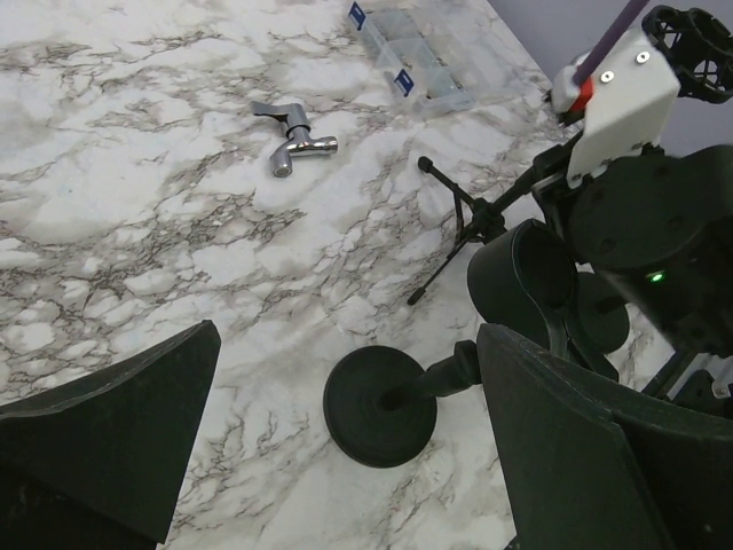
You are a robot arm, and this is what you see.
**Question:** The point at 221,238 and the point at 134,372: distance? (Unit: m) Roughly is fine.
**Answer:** 0.34 m.

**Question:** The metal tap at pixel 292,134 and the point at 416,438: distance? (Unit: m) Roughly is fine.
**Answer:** 0.34 m.

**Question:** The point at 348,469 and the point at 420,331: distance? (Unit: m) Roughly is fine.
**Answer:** 0.15 m.

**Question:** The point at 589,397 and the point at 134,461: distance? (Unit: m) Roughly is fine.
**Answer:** 0.09 m.

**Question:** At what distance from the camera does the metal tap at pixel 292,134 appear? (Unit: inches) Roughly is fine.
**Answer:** 19 in.

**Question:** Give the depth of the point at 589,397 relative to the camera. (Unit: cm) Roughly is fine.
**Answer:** 9 cm.

